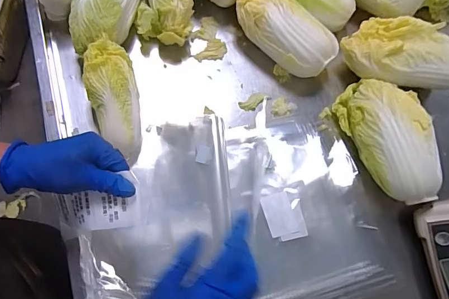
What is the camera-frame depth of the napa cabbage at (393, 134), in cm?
53.4
